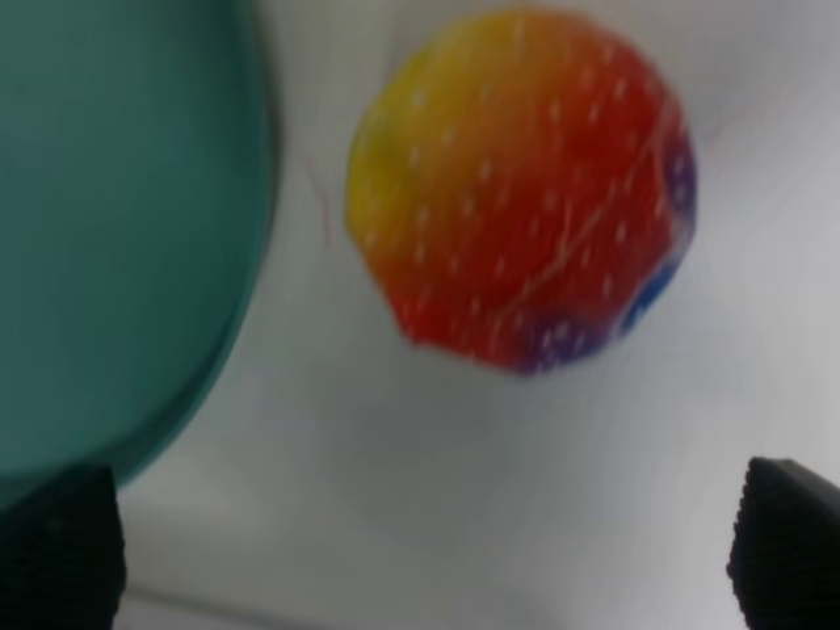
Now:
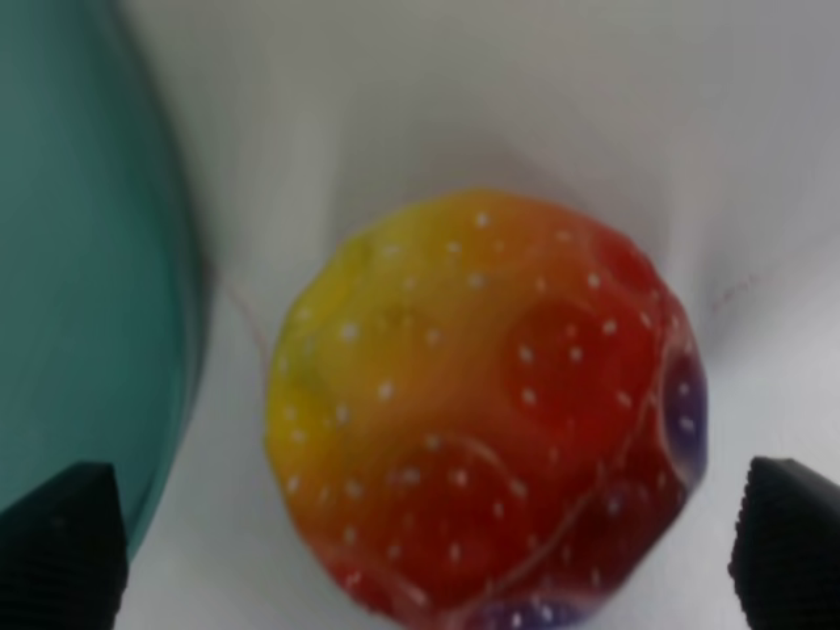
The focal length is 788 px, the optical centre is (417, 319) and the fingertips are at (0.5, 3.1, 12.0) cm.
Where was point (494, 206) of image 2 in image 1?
[528, 17]
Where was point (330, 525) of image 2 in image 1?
[402, 255]
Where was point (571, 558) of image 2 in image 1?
[589, 264]
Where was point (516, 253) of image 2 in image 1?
[546, 42]
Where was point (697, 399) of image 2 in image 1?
[689, 173]
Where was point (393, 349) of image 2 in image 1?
[452, 107]
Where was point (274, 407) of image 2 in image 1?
[355, 187]
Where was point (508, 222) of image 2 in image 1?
[540, 25]
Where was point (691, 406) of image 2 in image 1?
[684, 178]
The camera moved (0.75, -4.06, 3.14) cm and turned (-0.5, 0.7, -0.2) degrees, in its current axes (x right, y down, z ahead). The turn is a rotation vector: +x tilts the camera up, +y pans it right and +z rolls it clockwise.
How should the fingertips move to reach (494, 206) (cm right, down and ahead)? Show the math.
Same point in image 1: (528, 17)
Lens distortion: small
With the camera's turn undone = (528, 17) rotated by (0.5, -0.7, 0.2) degrees = (520, 10)
Parallax in y = 10 - 206 = -196 px
Pixels from centre = 10 - 319 = -309 px
Depth = (focal length * move down - pixels from centre * move ahead) / parallax = (788 * (-4.06) - (-309) * 3.14) / (-196) = (-3199.28 - (-970.26)) / (-196) = -2229.02 / (-196) = 11.4 cm
Right of the camera = (x - centre x) * depth / focal length = (494 - 417) * 11.4 / 788 = 1.1 cm
Down from the camera = (y - centre y) * depth / focal length = (206 - 319) * 11.4 / 788 = -1.6 cm
From the fingertips = (right, down, depth) - fingertips = (1.1, -1.6, 11.4) - (0.5, 3.1, 12.0) = (0.6, -4.7, -0.6) cm
Would closing now pinch that exact spot? no
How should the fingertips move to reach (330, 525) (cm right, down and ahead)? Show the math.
Same point in image 1: (402, 255)
Lens distortion: small
With the camera's turn undone = (402, 255) rotated by (0.5, -0.7, 0.2) degrees = (393, 248)
Parallax in y = 248 - 525 = -277 px
Pixels from centre = 248 - 319 = -71 px
Depth = (focal length * move down - pixels from centre * move ahead) / parallax = (788 * (-4.06) - (-71) * 3.14) / (-277) = (-3199.28 - (-222.94)) / (-277) = -2976.34 / (-277) = 10.7 cm
Right of the camera = (x - centre x) * depth / focal length = (330 - 417) * 10.7 / 788 = -1.2 cm
Down from the camera = (y - centre y) * depth / focal length = (525 - 319) * 10.7 / 788 = 2.8 cm
From the fingertips = (right, down, depth) - fingertips = (-1.2, 2.8, 10.7) - (0.5, 3.1, 12.0) = (-1.7, -0.3, -1.3) cm
Would closing now pinch that exact spot? yes
